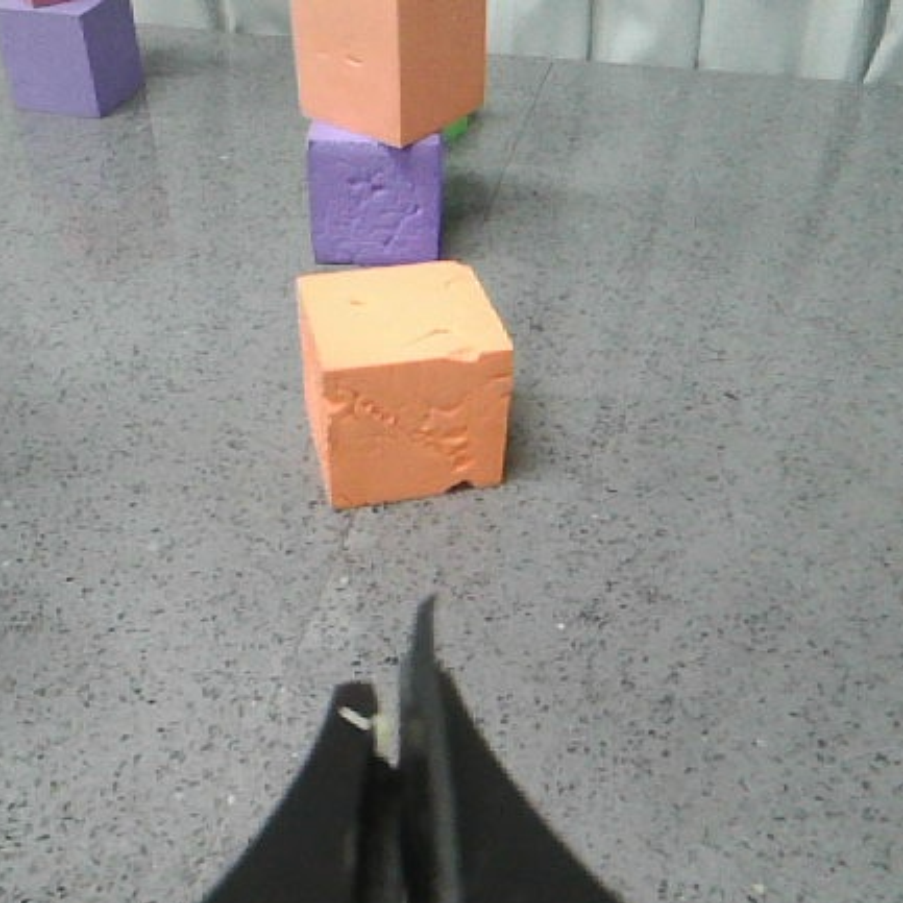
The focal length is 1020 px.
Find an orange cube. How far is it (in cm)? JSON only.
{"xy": [391, 71], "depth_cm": 42.1}
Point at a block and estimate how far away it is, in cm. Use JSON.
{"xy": [405, 345], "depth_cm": 32.9}
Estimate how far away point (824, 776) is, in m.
0.277
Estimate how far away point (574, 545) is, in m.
0.344
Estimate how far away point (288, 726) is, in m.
0.291
